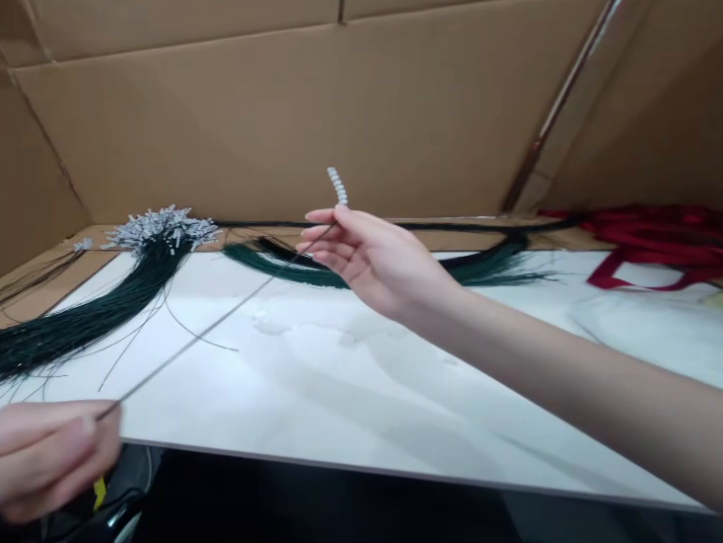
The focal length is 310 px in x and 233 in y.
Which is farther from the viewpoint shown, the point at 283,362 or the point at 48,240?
the point at 48,240

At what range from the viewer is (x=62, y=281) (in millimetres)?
393

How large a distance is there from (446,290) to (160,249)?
1.571 feet

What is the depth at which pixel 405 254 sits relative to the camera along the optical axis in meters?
0.229

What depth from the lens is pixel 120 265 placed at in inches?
18.10

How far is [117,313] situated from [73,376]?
10.9 centimetres

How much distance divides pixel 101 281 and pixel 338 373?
40.9 cm

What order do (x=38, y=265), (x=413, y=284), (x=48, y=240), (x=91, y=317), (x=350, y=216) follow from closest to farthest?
1. (x=413, y=284)
2. (x=350, y=216)
3. (x=91, y=317)
4. (x=38, y=265)
5. (x=48, y=240)

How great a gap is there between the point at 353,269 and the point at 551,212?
634mm

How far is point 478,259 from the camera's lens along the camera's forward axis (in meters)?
0.579

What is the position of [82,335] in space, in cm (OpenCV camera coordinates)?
(-32.0, 10.9, 28.8)

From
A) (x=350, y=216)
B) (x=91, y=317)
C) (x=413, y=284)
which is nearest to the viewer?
(x=413, y=284)

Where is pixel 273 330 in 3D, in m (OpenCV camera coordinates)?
(-0.105, 0.099, 0.385)

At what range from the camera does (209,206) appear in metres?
0.639

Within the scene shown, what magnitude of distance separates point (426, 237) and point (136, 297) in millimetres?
527

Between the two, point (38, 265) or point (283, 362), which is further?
point (38, 265)

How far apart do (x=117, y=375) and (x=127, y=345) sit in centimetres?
5.0

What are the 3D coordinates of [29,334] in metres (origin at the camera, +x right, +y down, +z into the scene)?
(-0.371, 0.104, 0.256)

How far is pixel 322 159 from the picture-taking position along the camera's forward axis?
2.354 ft

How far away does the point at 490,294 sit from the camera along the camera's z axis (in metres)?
0.538

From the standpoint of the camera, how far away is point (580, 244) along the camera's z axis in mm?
687

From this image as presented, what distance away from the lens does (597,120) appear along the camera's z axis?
25.88 inches

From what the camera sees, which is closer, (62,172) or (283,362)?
(283,362)
